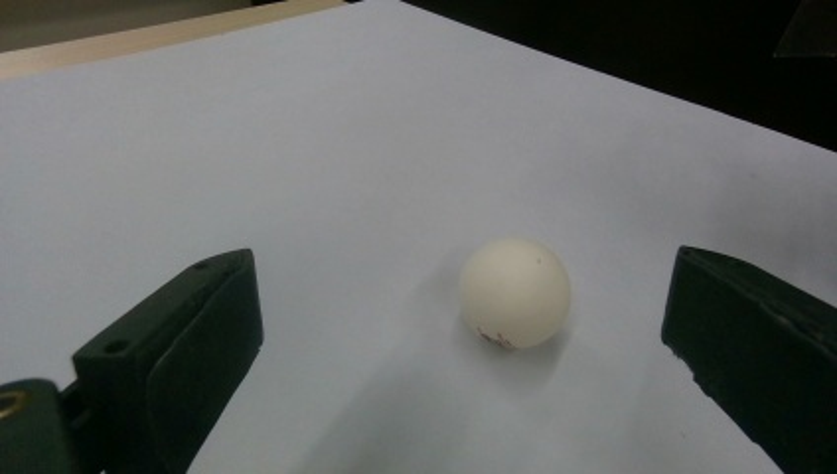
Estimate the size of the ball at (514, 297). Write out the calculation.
Physical span ≈ 3.7 cm
Opposite edges: (508, 240), (521, 348)
Apparent span = √((521 - 508)² + (348 - 240)²) = 109 px
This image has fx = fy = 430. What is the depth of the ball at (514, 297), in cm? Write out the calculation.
Depth = focal length · physical span / apparent span = 430 · 3.7 / 109 = 14.6 cm
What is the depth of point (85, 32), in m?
1.192
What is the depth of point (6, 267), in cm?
16.6
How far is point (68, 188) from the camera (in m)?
0.201
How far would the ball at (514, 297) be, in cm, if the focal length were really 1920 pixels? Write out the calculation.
Depth = focal length · physical span / apparent span = 1920 · 3.7 / 109 = 65.2 cm
